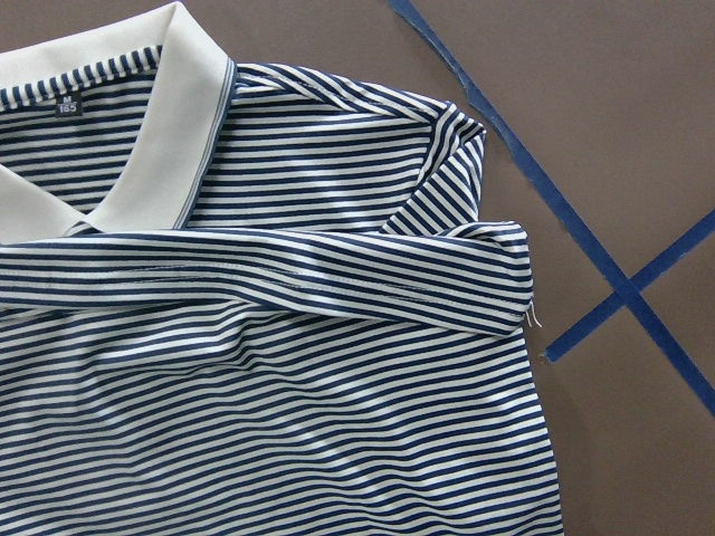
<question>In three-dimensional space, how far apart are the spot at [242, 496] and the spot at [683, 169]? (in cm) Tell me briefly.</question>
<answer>Just about 31.0cm.</answer>
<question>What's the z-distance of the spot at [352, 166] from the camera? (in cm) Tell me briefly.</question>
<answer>Roughly 28.3cm from the viewpoint.</answer>
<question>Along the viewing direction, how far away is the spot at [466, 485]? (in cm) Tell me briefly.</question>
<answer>Maybe 28.2cm.</answer>
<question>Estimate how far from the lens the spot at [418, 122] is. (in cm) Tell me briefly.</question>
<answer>Roughly 28.0cm.</answer>
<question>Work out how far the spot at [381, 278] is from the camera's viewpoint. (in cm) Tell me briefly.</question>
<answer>27.3cm or so.</answer>
